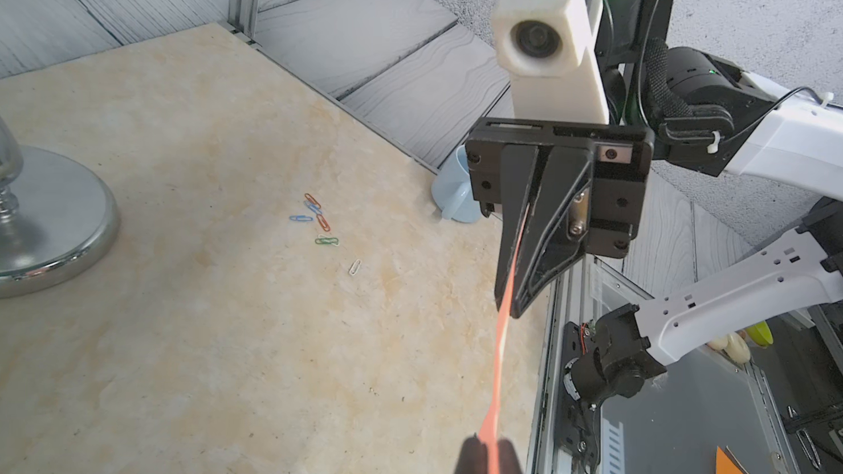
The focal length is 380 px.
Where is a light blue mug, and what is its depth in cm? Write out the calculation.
Position in the image: (453, 196)
Opposite edges: (445, 160), (460, 221)
Span in pixels = √((460 - 445)² + (221 - 160)²) = 63 px
Real span ≈ 9.8 cm
Depth = focal length · real span / span in pixels = 380 · 9.8 / 63 = 59.1 cm
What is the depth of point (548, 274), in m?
0.199
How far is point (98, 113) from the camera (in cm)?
43.6
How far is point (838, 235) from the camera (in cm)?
35.2
